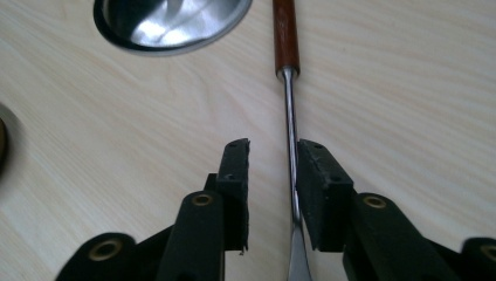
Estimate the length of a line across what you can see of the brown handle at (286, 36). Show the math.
Real size ≈ 1.6 cm
Endpoints: (274, 37), (296, 36)
Size in the image = √((296 − 274)² + (37 − 36)²) = 22 px
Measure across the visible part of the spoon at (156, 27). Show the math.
Real size ≈ 12.0 cm
Endpoints: (97, 27), (233, 27)
Size in the image = 233 − 97 = 136 px
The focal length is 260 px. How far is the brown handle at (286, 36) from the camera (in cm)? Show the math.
Depth = focal length × real size / size in the image = 260 × 1.6 / 22 = 18.9 cm
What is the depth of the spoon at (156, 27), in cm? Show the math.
Depth = focal length × real size / size in the image = 260 × 12.0 / 136 = 22.9 cm
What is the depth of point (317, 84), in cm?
18.6
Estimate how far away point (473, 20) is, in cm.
19.9
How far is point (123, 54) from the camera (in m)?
0.211
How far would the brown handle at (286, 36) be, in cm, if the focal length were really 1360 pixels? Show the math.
Depth = focal length × real size / size in the image = 1360 × 1.6 / 22 = 98.9 cm
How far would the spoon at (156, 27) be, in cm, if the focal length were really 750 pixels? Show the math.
Depth = focal length × real size / size in the image = 750 × 12.0 / 136 = 66.2 cm
